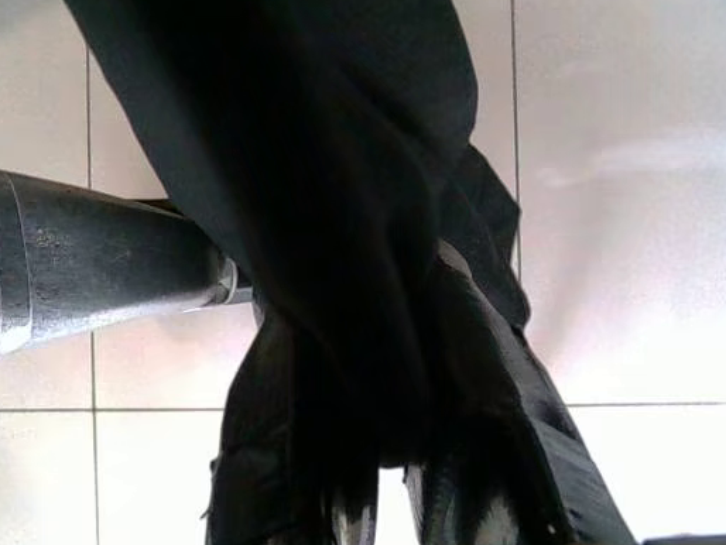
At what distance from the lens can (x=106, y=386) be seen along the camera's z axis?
0.704 meters

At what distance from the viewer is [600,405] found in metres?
0.651

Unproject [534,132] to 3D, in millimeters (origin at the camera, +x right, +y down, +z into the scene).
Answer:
(196, -161, 667)

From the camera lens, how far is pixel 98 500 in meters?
0.699

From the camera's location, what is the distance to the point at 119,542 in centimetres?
69.7

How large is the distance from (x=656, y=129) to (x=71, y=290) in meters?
0.644

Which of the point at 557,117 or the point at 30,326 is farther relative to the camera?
the point at 557,117

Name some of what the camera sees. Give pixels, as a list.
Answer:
- black cloth (332, 196)

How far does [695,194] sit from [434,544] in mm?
682

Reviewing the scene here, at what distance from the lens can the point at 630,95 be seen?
0.659 m

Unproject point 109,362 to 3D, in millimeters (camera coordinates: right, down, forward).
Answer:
(-324, 115, 705)

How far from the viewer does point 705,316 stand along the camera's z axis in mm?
644

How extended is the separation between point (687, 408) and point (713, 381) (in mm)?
41

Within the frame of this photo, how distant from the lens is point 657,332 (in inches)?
25.48

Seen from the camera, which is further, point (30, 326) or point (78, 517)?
point (78, 517)

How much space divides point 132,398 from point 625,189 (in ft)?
2.100

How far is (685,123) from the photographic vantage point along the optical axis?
653 millimetres
